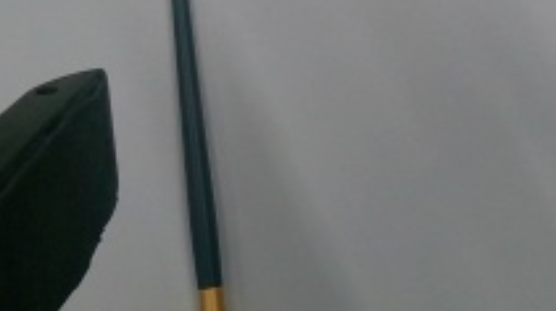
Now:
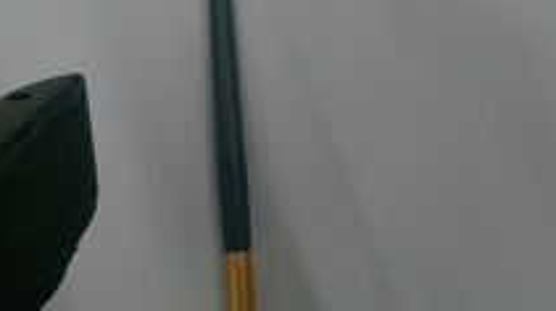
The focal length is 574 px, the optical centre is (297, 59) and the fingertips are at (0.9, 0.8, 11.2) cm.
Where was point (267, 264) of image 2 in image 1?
[237, 298]
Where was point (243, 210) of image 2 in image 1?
[213, 251]
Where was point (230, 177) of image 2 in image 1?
[201, 220]
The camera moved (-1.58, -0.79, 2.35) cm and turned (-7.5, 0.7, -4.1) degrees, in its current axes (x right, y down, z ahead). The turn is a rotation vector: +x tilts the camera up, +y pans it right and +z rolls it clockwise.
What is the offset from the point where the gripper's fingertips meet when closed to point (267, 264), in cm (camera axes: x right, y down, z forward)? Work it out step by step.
Match in image 1: (237, 298)
Lens distortion: small
Without the rotation = (237, 298) rotated by (7.5, -0.7, 4.1) degrees = (219, 209)
Disparity in y = 209 - 264 = -55 px
Pixels from centre = 209 - 59 = 150 px
Depth = (focal length * move down - pixels from centre * move ahead) / disparity = (574 * (-0.79) - 150 * 2.35) / (-55) = (-453.46 - 352.5) / (-55) = -805.96 / (-55) = 14.7 cm
Right of the camera = (x - centre x) * depth / focal length = (267 - 297) * 14.7 / 574 = -0.8 cm
Down from the camera = (y - centre y) * depth / focal length = (264 - 59) * 14.7 / 574 = 5.2 cm
From the fingertips = (right, down, depth) - fingertips = (-0.8, 5.2, 14.7) - (0.9, 0.8, 11.2) = (-1.7, 4.4, 3.5) cm
Between the fingers? no
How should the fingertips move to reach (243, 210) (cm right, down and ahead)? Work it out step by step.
Match in image 1: (213, 251)
Lens distortion: small
Without the rotation = (213, 251) rotated by (7.5, -0.7, 4.1) degrees = (198, 164)
Disparity in y = 164 - 210 = -46 px
Pixels from centre = 164 - 59 = 105 px
Depth = (focal length * move down - pixels from centre * move ahead) / disparity = (574 * (-0.79) - 105 * 2.35) / (-46) = (-453.46 - 246.75) / (-46) = -700.21 / (-46) = 15.2 cm
Right of the camera = (x - centre x) * depth / focal length = (243 - 297) * 15.2 / 574 = -1.4 cm
Down from the camera = (y - centre y) * depth / focal length = (210 - 59) * 15.2 / 574 = 4.0 cm
From the fingertips = (right, down, depth) - fingertips = (-1.4, 4.0, 15.2) - (0.9, 0.8, 11.2) = (-2.3, 3.2, 4.0) cm
Between the fingers? no
